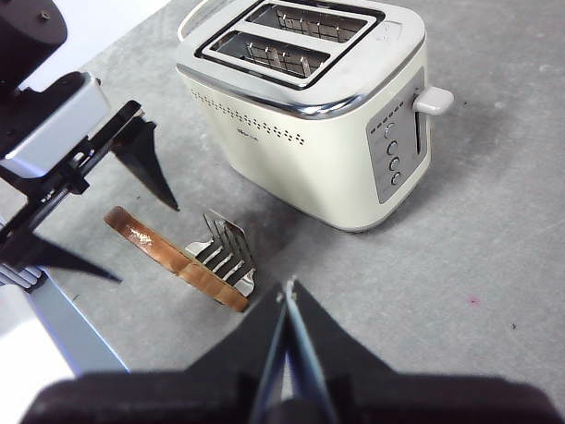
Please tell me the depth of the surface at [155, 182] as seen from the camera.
Around 13.7 inches.
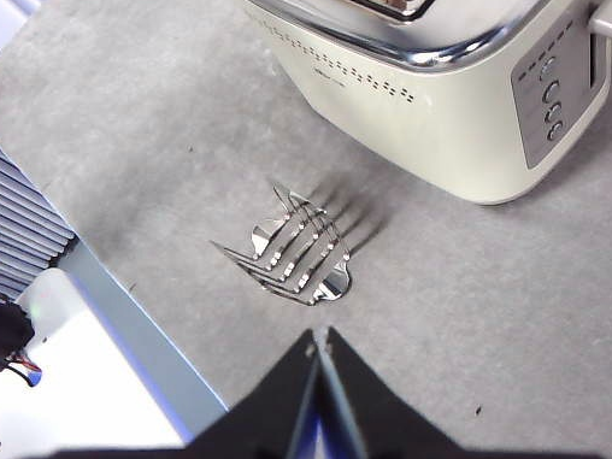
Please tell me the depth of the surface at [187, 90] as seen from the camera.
Around 24.7 inches.
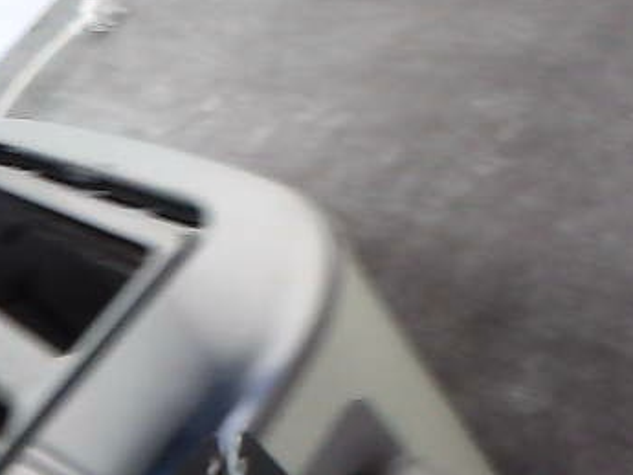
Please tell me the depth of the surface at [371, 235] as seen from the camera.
Around 17.8 inches.
